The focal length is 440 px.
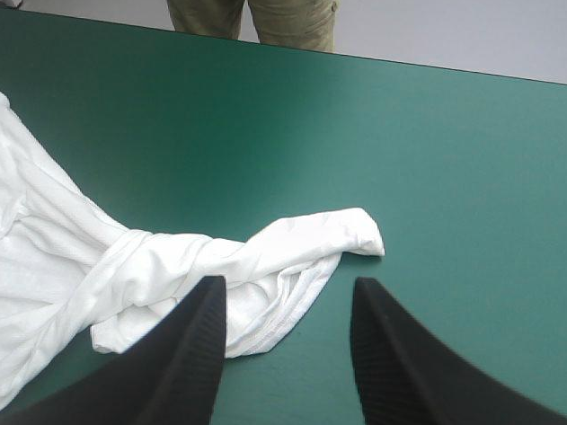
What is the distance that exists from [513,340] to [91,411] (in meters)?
0.418

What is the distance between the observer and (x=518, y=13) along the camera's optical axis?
5.790 ft

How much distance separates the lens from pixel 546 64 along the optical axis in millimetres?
1613

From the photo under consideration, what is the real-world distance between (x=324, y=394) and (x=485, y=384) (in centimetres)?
33.8

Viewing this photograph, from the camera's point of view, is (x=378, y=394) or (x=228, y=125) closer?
(x=378, y=394)

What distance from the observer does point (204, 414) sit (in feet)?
0.332

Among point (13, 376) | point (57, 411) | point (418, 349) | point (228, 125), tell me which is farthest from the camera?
point (228, 125)

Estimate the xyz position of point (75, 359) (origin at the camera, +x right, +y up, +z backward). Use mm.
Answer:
(-188, -133, -412)

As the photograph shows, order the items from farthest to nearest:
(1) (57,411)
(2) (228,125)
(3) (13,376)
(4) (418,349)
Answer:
1. (2) (228,125)
2. (3) (13,376)
3. (4) (418,349)
4. (1) (57,411)

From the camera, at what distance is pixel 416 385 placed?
0.238ft

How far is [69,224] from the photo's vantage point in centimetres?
48.3

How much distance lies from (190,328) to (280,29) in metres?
0.844

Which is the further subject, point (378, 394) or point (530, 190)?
point (530, 190)

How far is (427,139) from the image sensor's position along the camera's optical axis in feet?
1.716

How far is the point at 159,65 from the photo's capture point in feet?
2.029

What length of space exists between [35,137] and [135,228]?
0.659ft

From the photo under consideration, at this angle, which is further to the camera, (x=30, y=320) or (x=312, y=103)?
(x=312, y=103)

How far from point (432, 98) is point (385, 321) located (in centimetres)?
51.9

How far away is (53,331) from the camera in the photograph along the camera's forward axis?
424 mm

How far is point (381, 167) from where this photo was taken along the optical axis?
1.661 feet

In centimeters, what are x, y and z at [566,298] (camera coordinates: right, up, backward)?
(26.1, -7.9, -41.8)

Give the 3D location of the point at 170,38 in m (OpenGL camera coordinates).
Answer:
(-0.167, 0.258, -0.648)

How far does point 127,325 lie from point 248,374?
0.122 meters
